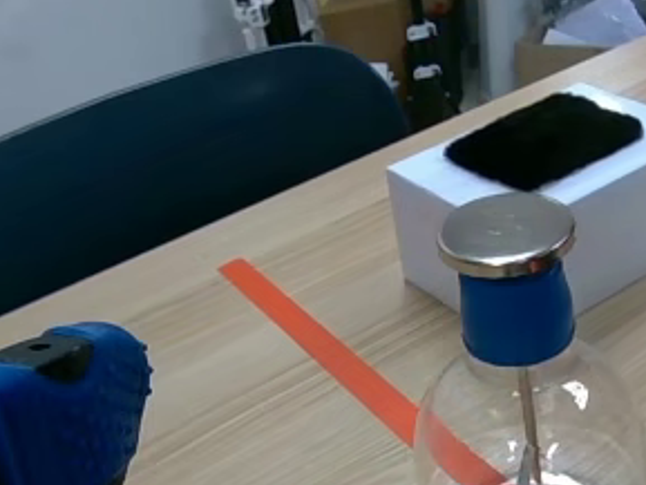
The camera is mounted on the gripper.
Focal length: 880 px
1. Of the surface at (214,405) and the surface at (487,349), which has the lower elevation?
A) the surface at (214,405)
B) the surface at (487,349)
A
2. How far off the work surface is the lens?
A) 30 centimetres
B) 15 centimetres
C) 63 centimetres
A
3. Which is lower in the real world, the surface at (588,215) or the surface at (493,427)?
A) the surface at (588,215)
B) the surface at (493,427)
A
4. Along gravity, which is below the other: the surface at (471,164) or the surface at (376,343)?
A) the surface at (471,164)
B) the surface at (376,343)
B
